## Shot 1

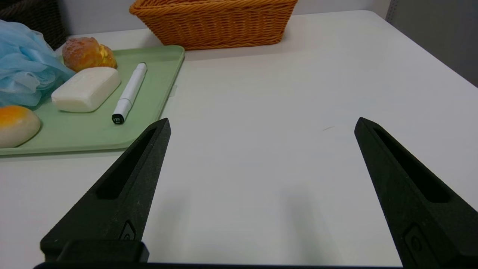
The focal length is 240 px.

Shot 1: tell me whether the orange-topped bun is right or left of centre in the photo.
Left.
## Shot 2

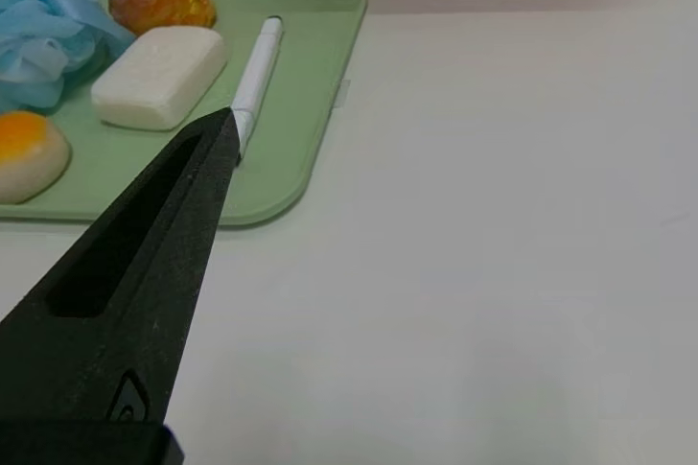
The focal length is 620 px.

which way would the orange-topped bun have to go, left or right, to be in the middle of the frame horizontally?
Right.
